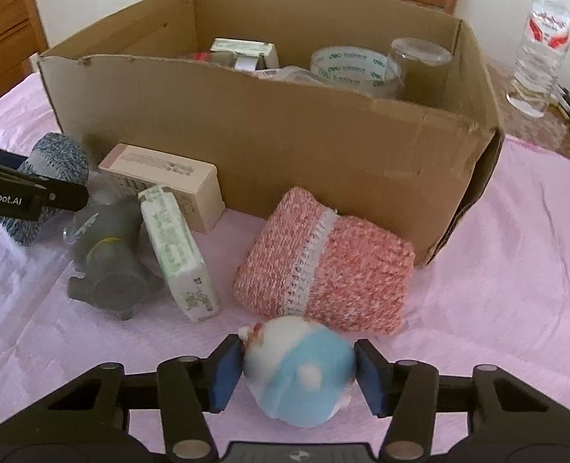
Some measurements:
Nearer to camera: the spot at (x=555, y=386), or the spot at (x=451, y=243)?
spot at (x=555, y=386)
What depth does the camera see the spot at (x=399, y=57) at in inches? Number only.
9.1
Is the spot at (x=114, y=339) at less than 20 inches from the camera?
yes
